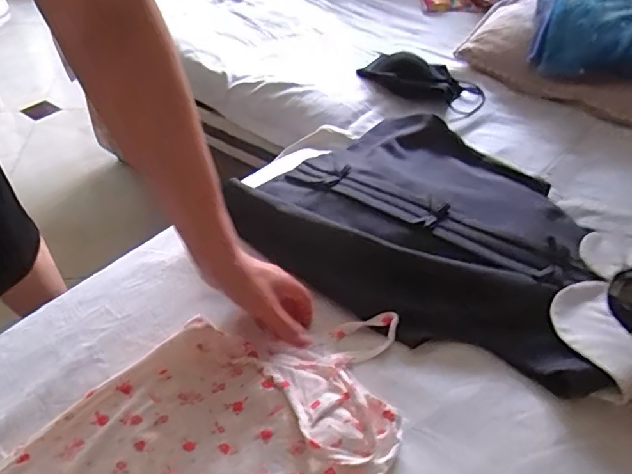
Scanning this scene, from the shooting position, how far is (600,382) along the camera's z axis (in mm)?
505

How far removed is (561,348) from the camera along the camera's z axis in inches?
21.27

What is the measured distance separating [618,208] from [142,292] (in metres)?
0.667

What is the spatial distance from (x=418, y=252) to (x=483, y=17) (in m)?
0.744

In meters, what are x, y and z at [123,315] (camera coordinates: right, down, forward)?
(-0.211, 0.086, 0.542)

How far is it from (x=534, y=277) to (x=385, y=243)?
0.560 ft

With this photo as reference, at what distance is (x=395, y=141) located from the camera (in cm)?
80.7

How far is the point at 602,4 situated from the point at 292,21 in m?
0.604

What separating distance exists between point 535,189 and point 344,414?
466 millimetres

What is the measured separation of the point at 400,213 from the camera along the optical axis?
26.38 inches

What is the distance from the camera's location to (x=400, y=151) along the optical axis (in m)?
0.786

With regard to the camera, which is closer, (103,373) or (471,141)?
(103,373)

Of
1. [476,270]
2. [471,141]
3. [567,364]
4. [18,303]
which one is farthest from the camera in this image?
[471,141]

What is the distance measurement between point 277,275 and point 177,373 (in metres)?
0.141

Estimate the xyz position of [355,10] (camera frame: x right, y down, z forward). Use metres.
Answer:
(0.087, -0.520, 1.201)

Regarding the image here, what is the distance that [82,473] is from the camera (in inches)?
16.58

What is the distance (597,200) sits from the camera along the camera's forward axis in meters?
0.781

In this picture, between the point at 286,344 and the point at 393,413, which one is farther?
the point at 286,344

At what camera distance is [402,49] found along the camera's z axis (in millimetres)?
1078

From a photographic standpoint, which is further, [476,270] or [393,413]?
[476,270]

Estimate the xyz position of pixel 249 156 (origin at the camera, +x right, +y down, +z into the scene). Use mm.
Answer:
(-128, -153, 974)

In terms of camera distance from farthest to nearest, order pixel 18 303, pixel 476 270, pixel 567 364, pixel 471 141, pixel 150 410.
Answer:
pixel 471 141 → pixel 18 303 → pixel 476 270 → pixel 567 364 → pixel 150 410

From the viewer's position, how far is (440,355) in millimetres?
551
